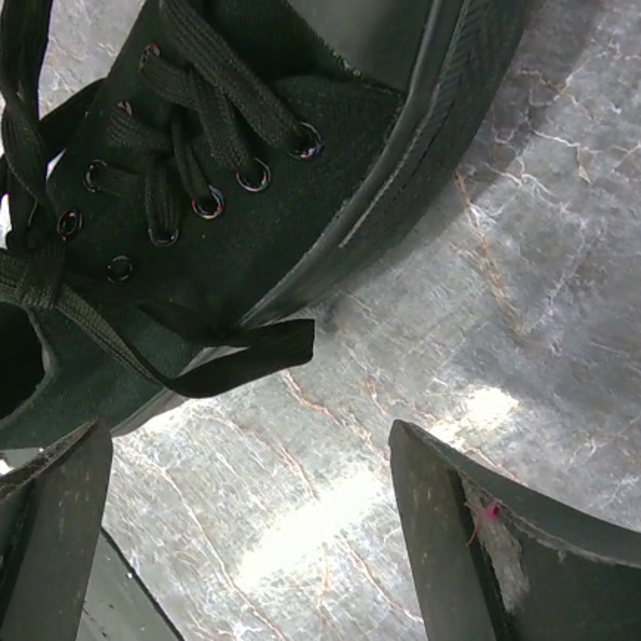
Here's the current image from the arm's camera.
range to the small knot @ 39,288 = 15 centimeters
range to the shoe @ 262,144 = 14 centimeters
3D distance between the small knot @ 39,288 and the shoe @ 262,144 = 7 centimeters
